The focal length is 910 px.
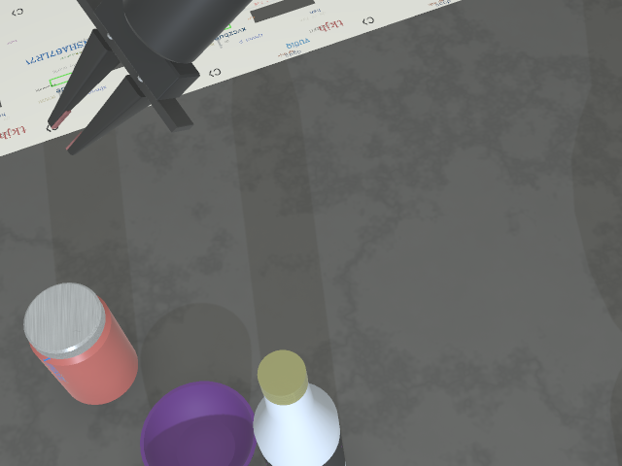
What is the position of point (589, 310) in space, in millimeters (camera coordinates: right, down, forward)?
(252, 70, 812)

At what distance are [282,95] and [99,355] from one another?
36.4 centimetres

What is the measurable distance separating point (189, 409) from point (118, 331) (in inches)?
3.62

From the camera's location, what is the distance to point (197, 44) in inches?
21.87

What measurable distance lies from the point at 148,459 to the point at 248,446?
0.081 meters

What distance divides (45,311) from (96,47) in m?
0.240

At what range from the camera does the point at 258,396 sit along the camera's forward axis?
796 mm

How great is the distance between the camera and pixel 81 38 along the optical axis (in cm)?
205.5

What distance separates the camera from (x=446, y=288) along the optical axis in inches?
32.84

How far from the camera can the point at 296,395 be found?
0.558 metres

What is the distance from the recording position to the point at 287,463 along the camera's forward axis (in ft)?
2.045

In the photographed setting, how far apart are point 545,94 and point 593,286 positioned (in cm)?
22.6

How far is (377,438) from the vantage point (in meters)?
0.768

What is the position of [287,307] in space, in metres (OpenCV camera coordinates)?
(-0.022, 0.068, 0.838)

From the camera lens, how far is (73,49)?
2040mm

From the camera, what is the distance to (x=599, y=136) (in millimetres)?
907

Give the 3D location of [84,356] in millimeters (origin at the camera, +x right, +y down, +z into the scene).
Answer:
(-178, 97, 721)
